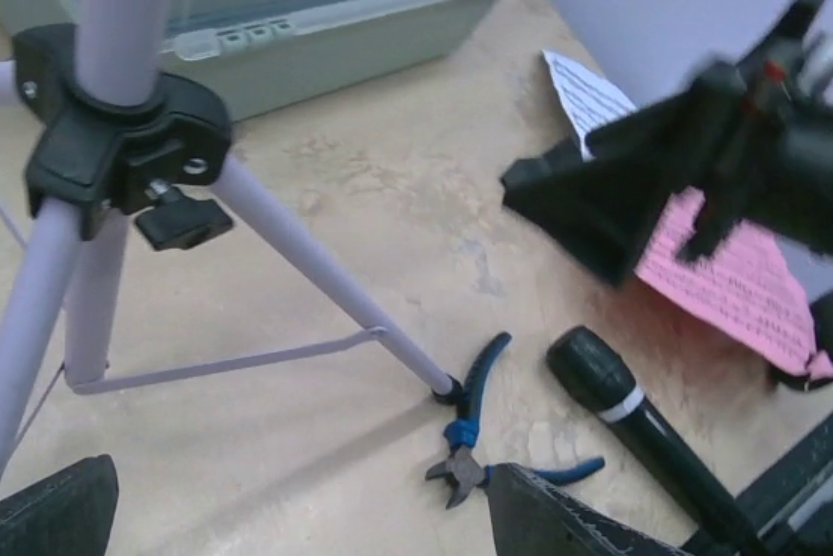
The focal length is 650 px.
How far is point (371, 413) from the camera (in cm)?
43.6
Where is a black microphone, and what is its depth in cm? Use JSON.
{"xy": [589, 368], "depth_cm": 48.0}
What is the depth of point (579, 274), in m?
0.578
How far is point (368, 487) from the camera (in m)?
0.413
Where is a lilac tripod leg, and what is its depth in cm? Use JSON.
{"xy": [51, 252], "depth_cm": 16.8}
